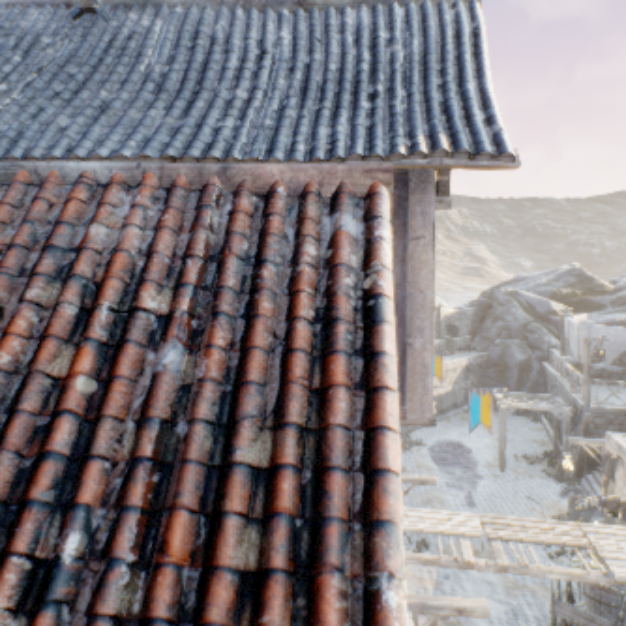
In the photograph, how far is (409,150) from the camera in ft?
22.0

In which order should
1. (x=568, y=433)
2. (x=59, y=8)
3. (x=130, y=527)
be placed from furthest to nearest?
(x=568, y=433) → (x=59, y=8) → (x=130, y=527)

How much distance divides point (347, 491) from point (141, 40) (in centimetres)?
809

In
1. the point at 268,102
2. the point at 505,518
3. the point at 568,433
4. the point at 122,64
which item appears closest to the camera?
the point at 268,102

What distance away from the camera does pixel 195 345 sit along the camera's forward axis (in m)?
3.15

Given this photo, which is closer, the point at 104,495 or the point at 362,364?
the point at 104,495

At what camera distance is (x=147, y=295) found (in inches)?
129

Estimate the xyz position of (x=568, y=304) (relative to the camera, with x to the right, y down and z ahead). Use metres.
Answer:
(20.13, -1.02, 48.11)

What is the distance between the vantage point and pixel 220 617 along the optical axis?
241cm

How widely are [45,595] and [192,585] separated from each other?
1.86 ft

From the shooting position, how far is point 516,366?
4109 centimetres

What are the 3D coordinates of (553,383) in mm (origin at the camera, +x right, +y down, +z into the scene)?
(14266, 3873, 36842)

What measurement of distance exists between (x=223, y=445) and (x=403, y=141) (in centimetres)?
504

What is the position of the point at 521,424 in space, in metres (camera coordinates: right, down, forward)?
(12.57, 6.41, 37.74)

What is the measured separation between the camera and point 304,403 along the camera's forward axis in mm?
2916

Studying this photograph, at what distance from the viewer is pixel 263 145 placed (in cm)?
689

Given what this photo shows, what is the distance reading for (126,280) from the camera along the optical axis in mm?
3384

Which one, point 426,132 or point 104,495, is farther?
point 426,132

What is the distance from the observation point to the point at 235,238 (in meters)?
3.51

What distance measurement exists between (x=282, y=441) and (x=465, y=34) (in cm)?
745

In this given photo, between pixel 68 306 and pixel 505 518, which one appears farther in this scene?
pixel 505 518

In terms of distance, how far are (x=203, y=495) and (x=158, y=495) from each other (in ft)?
0.65

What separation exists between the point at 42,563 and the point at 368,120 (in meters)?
6.11
